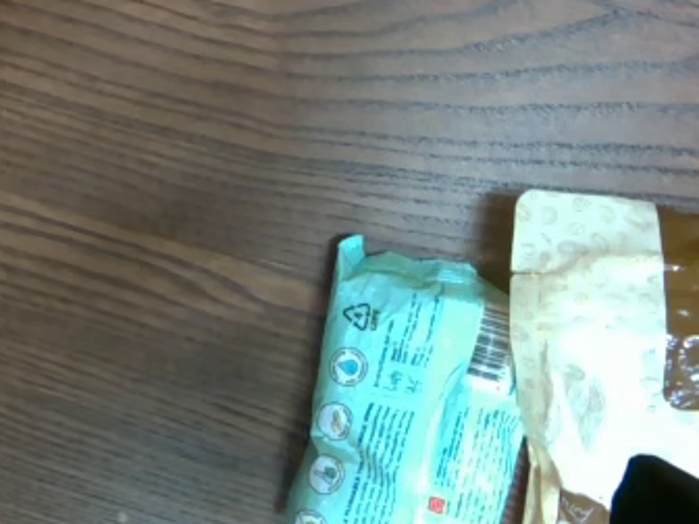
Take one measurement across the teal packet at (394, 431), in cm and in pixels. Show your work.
True size ≈ 7.0 cm
Edges: (312, 415), (514, 454)
Apparent size = sqrt((514 - 312)^2 + (454 - 415)^2) = 206 px
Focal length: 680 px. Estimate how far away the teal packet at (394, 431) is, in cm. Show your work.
Depth = focal length * true size / apparent size = 680 * 7.0 / 206 = 23.1 cm
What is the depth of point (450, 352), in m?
0.226
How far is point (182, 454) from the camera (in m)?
0.259
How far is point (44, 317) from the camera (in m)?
0.258
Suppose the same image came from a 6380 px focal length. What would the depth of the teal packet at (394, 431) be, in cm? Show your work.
Depth = focal length * true size / apparent size = 6380 * 7.0 / 206 = 216.8 cm
